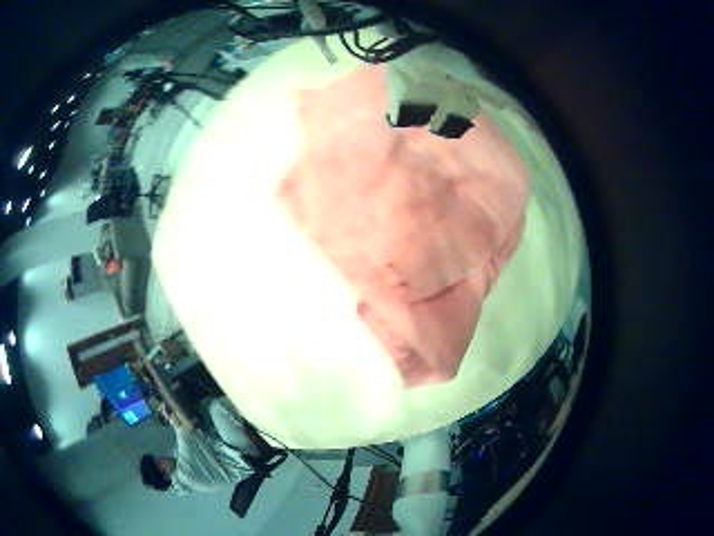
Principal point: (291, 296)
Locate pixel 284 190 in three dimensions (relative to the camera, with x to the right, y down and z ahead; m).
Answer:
(-0.009, -0.132, 0.185)

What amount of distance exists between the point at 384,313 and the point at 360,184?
4.72 inches

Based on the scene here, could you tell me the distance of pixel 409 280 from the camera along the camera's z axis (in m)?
0.11

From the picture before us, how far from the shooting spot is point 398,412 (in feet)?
0.68

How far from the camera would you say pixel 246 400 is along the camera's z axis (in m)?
0.40

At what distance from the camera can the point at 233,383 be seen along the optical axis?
0.40 meters

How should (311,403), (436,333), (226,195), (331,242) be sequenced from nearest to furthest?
(436,333) → (331,242) → (226,195) → (311,403)

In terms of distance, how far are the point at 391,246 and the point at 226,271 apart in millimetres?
268

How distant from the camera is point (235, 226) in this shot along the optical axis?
261mm

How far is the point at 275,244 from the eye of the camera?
233mm

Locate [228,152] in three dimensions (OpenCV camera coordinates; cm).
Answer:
(-11.5, -26.3, 23.1)

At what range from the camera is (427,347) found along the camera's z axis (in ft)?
0.32

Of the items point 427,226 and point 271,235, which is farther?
point 271,235

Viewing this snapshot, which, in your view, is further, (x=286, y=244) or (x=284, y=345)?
(x=284, y=345)

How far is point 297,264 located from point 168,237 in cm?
40.5

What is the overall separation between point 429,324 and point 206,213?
0.38m

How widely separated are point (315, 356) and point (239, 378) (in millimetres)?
231

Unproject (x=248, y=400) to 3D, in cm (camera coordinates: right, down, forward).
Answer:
(-11.3, 27.4, 38.9)

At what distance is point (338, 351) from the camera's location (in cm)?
23.3

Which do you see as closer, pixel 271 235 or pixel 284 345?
pixel 271 235

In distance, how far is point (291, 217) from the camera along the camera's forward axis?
0.668 ft

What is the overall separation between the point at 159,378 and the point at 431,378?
1.26 m

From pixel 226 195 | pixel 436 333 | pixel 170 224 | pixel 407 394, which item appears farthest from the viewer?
pixel 170 224
